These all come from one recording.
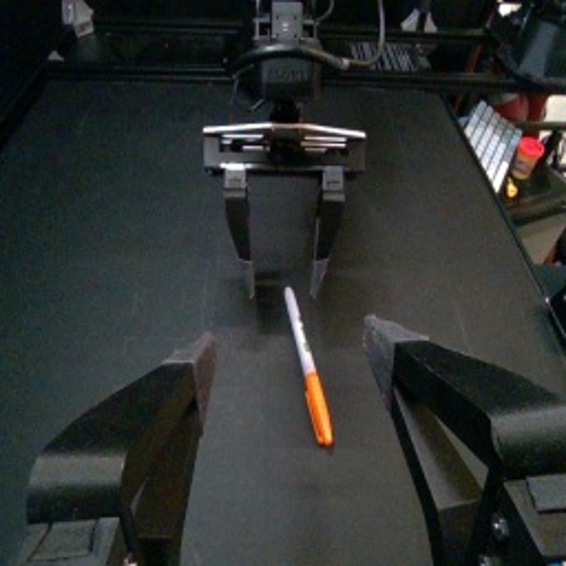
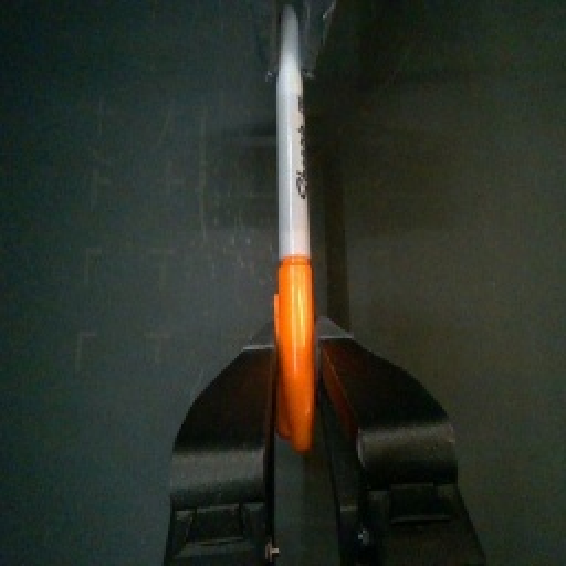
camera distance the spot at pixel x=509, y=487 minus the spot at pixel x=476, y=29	-4 cm
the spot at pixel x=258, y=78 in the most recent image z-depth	19 cm
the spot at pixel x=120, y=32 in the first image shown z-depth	81 cm
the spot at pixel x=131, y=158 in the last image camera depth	19 cm
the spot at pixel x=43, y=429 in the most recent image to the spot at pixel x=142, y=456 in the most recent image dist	5 cm
